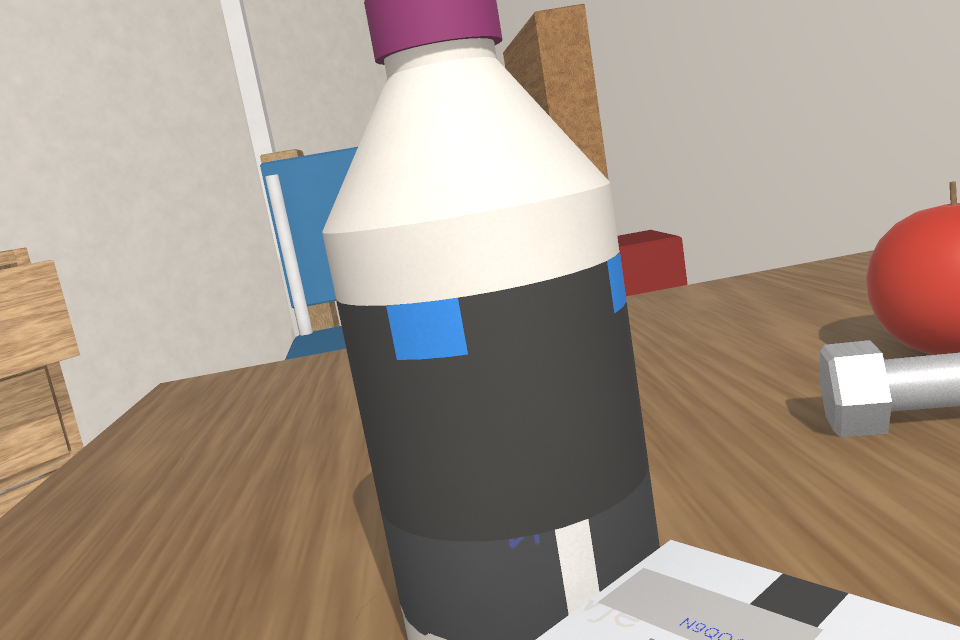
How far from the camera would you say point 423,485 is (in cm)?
17.1

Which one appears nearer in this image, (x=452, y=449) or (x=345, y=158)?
(x=452, y=449)

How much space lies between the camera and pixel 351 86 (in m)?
3.40

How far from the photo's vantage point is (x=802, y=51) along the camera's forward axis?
2.85m

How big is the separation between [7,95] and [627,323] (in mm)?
2639

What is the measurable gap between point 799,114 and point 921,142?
1.398 feet

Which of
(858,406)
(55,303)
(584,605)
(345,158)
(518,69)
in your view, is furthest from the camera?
(518,69)

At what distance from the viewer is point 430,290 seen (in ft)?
0.52

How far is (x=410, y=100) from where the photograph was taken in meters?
0.17

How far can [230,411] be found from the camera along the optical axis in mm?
478

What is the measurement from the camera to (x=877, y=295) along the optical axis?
35.2cm

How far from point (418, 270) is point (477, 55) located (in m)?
0.05

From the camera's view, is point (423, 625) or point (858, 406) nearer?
point (423, 625)

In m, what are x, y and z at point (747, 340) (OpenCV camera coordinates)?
(0.150, 0.012, 0.437)

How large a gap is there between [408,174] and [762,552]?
15.0 cm

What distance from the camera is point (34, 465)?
1.08 m

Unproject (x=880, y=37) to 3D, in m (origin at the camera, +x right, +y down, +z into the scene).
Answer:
(1.390, -0.981, 2.698)
